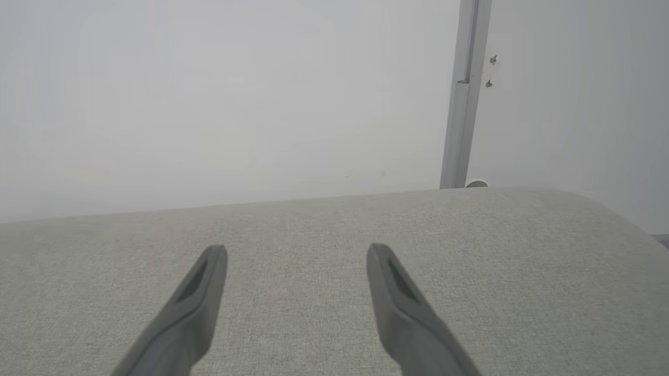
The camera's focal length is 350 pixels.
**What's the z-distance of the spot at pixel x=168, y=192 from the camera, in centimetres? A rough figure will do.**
roughly 63 cm

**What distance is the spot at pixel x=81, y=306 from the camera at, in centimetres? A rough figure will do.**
roughly 29 cm

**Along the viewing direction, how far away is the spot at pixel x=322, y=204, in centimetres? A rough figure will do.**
roughly 44 cm

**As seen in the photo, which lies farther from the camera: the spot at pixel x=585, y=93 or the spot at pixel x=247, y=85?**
the spot at pixel x=585, y=93

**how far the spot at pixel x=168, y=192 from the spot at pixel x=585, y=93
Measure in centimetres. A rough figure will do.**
roughly 78 cm

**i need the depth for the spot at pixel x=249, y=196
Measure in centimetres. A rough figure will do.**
roughly 65 cm

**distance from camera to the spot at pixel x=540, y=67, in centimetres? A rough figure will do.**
roughly 63 cm

